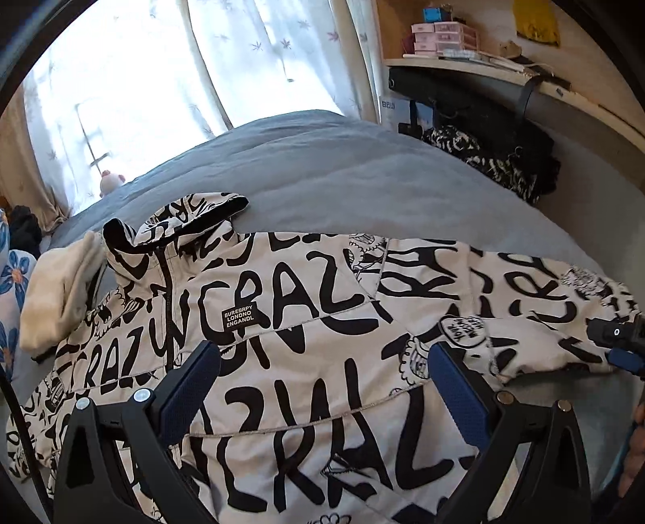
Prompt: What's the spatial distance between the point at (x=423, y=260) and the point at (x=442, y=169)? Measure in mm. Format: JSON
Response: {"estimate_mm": 322}

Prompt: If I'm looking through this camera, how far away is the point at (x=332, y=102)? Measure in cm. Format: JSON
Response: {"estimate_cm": 104.8}

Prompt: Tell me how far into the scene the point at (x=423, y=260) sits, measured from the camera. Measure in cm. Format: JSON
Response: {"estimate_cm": 29.7}

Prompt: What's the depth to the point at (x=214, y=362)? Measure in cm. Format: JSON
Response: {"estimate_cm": 9.5}

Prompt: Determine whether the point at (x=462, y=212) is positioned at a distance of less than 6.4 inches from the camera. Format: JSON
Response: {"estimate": false}

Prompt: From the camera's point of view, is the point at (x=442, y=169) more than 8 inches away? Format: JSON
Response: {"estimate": true}

